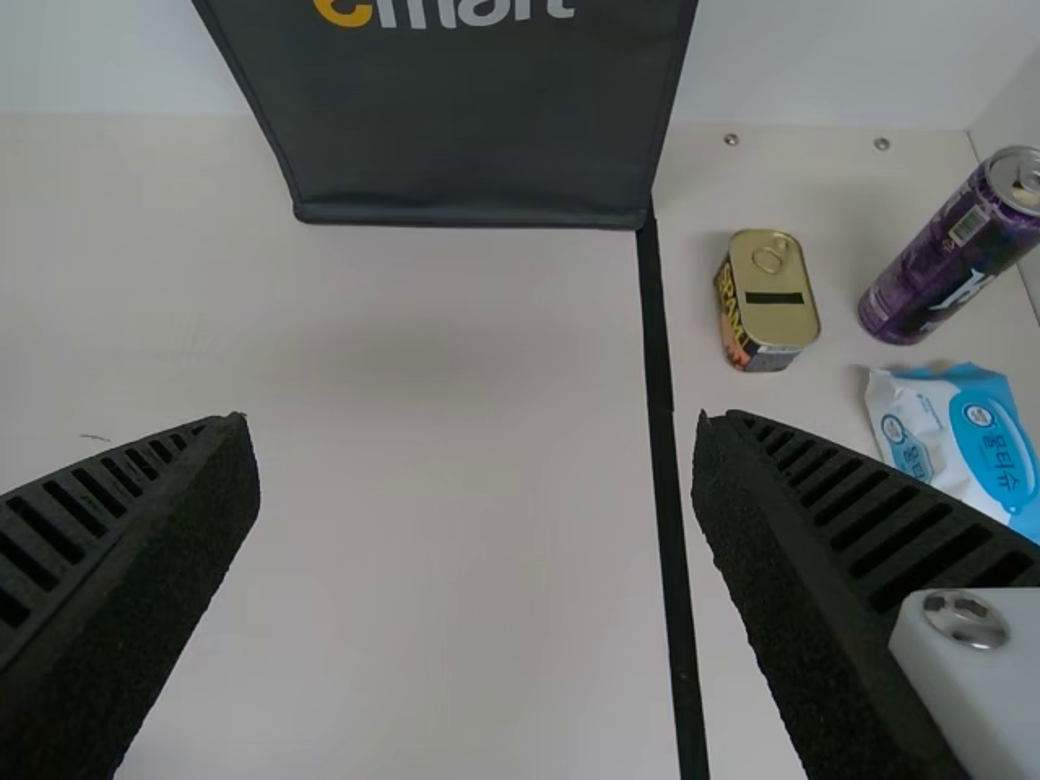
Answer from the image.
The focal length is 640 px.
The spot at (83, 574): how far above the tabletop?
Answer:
approximately 0.360 m
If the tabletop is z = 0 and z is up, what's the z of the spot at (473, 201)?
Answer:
approximately 0.022 m
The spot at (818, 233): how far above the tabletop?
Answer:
approximately 0.000 m
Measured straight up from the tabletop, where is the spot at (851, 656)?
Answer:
approximately 0.366 m
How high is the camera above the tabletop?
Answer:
approximately 0.435 m
